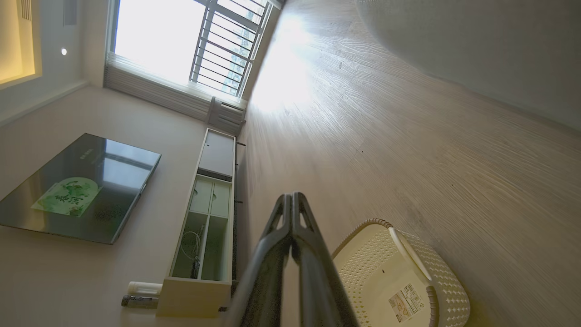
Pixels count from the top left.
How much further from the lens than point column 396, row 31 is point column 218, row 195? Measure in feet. 5.2 feet
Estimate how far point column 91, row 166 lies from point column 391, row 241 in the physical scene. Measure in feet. 8.7 feet
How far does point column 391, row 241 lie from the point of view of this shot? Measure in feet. 1.5 feet
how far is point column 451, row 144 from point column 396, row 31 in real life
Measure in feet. 1.0 feet
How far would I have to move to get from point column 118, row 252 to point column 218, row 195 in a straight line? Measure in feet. 2.6 feet
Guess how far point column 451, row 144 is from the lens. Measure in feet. 1.6 feet
